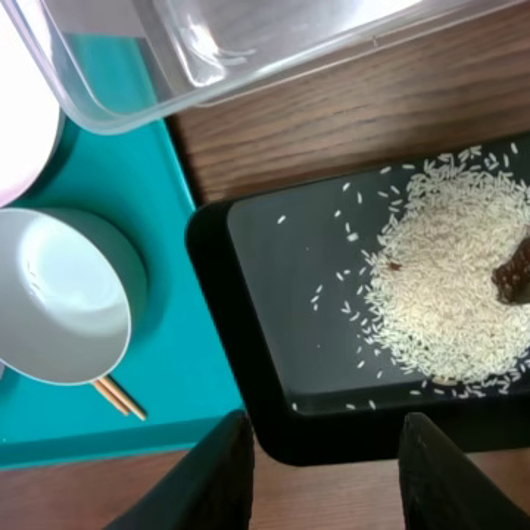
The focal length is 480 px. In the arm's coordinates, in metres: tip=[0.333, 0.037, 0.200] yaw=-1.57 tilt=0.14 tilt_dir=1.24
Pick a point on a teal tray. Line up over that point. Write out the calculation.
Teal tray: at (41, 424)
Spot straight below the gripper: (373, 194)
Offset right in the image ≈ -0.270 m
Offset up in the image ≈ -0.207 m
Image right, in the arm's axes = (cos(yaw), sin(yaw)) = (cos(-1.57), sin(-1.57)) = (0.001, -1.000)
Image up, in the arm's axes = (-sin(yaw), cos(yaw)) = (1.000, 0.001)
Move = offset right · image right + offset up · image up = -0.270 · (0.001, -1.000) + (-0.207) · (1.000, 0.001) = (-0.207, 0.270) m
New position = tip + move = (0.333, 0.037) + (-0.207, 0.270) = (0.126, 0.307) m
Length of the move = √((-0.207)² + 0.270²) = 0.340 m
Already lined up (within 0.02 m)? 0.340 ≥ 0.02, so no
